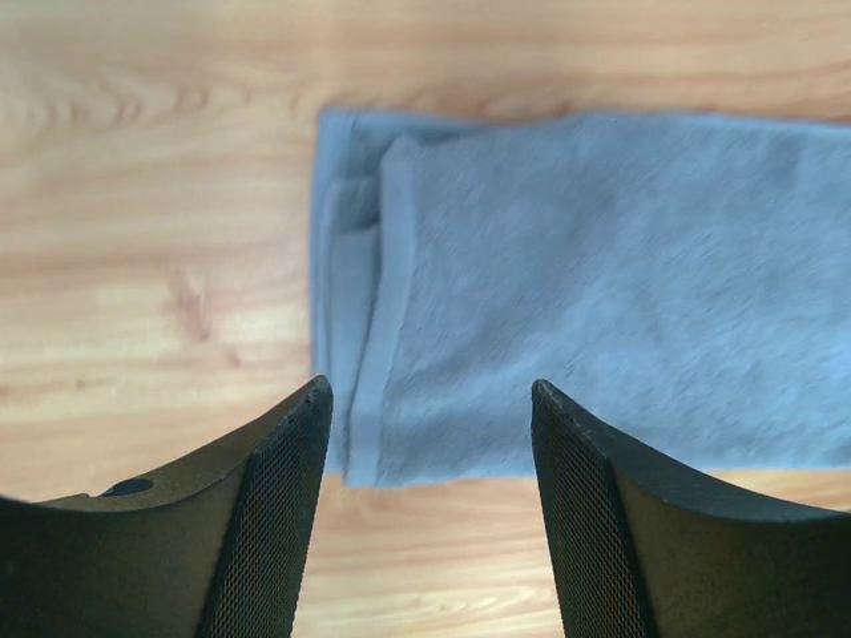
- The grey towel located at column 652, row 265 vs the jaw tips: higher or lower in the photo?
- higher
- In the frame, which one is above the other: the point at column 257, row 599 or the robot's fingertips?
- the robot's fingertips
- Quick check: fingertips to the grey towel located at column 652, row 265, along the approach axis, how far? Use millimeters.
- about 110mm
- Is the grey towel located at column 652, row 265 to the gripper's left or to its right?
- right
